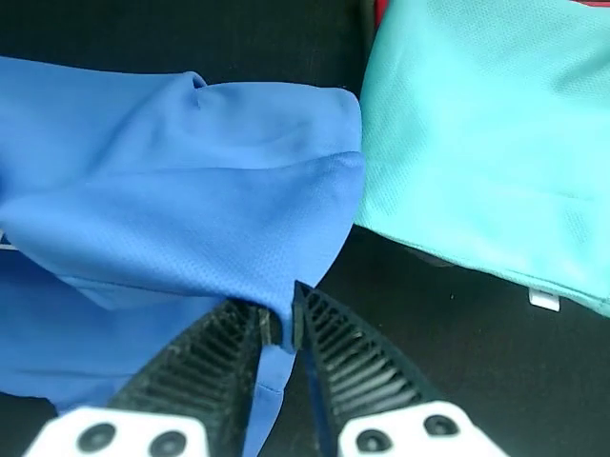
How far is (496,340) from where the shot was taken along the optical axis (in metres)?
0.284

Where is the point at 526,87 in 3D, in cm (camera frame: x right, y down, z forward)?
(11.2, -6.7, 21.5)

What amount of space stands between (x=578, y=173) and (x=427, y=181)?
0.240 ft

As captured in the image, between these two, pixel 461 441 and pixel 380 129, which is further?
pixel 380 129

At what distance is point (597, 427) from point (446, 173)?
235 mm

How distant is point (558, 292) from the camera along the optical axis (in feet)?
0.667

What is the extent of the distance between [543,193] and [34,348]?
0.259m

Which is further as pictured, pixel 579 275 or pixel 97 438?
pixel 579 275

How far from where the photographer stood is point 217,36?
0.251 metres

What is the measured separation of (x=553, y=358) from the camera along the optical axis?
289 millimetres

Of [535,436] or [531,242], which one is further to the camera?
[535,436]

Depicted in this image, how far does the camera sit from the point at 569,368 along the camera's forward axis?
0.290 m

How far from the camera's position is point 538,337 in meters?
0.286

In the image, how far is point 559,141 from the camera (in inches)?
8.22

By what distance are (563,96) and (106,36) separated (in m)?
0.246

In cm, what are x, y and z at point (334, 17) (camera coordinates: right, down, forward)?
(2.0, -12.0, 25.5)

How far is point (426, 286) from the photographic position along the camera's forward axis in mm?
276

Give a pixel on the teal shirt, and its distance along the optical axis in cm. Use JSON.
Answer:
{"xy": [487, 144], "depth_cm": 20.6}
